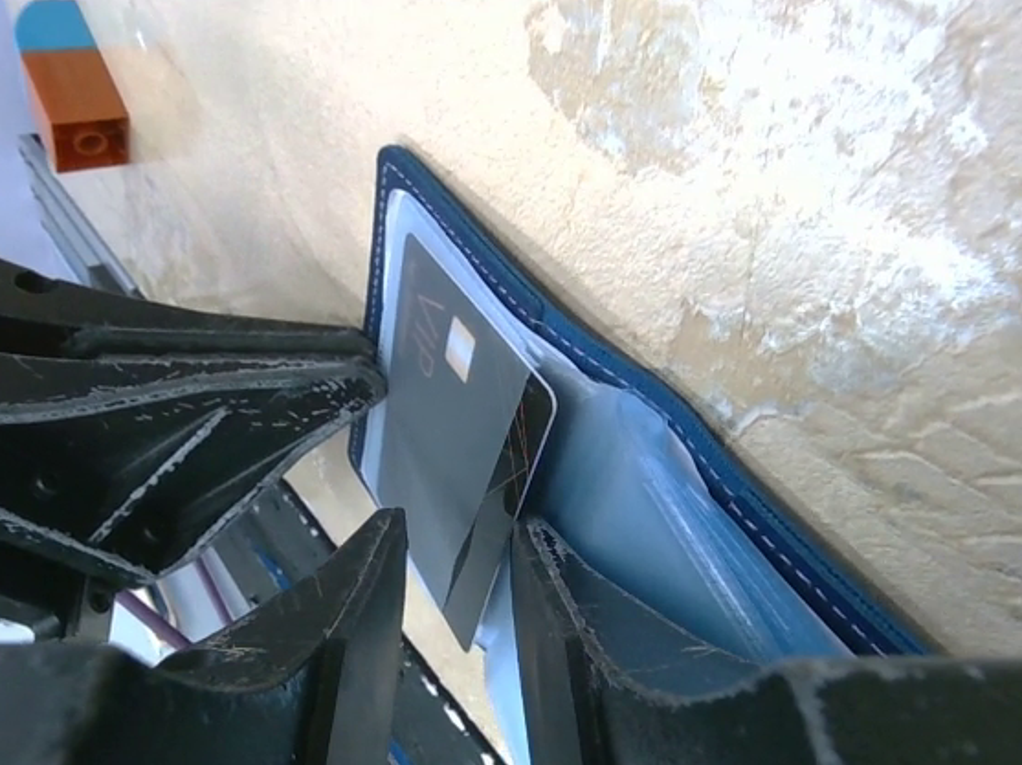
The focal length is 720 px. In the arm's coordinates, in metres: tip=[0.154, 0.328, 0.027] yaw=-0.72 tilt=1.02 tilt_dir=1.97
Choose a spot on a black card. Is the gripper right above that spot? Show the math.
Black card: pixel (441, 419)
Going straight down, the gripper lands at: (470, 518)
Gap right in the picture: about -0.012 m
Gap up in the picture: about 0.017 m
Picture right, in the arm's axes = (cos(yaw), sin(yaw)) = (cos(-0.72), sin(-0.72)) = (0.752, -0.659)
Picture up, in the arm's axes = (-sin(yaw), cos(yaw)) = (0.659, 0.752)
Move = gap right * picture right + gap up * picture up = -0.012 * (0.752, -0.659) + 0.017 * (0.659, 0.752) = (0.002, 0.021) m
Goal = tip + move = (0.154, 0.328) + (0.002, 0.021) = (0.156, 0.349) m
Distance to move = sqrt(0.002^2 + 0.021^2) = 0.021 m
Lined up (within 0.02 m)? 0.021 >= 0.02, so no
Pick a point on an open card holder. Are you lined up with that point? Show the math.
Open card holder: pixel (692, 531)
Going straight down, the gripper lands at: (470, 518)
Gap right in the picture: about 0.053 m
Gap up in the picture: about 0.026 m
Picture right, in the arm's axes = (cos(yaw), sin(yaw)) = (cos(-0.72), sin(-0.72)) = (0.752, -0.659)
Picture up, in the arm's axes = (-sin(yaw), cos(yaw)) = (0.659, 0.752)
Move = gap right * picture right + gap up * picture up = 0.053 * (0.752, -0.659) + 0.026 * (0.659, 0.752) = (0.057, -0.015) m
Goal = tip + move = (0.154, 0.328) + (0.057, -0.015) = (0.211, 0.313) m
Distance to move = sqrt(0.057^2 + (-0.015)^2) = 0.059 m
Lined up (within 0.02 m)? 0.059 >= 0.02, so no
